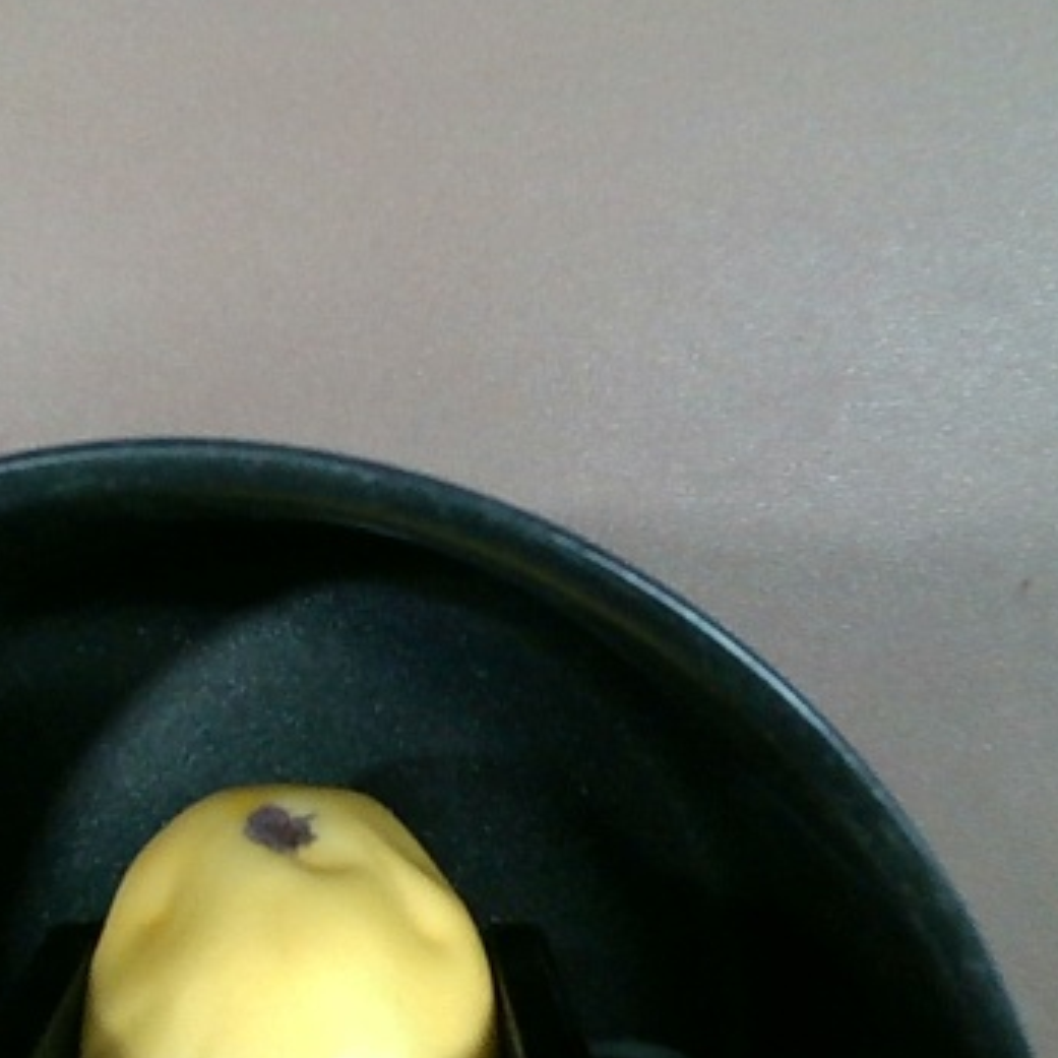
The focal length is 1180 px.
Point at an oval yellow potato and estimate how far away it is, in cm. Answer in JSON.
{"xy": [291, 1010], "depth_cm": 11.5}
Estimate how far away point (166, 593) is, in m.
0.191
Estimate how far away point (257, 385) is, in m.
0.198
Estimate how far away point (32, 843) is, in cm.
19.6
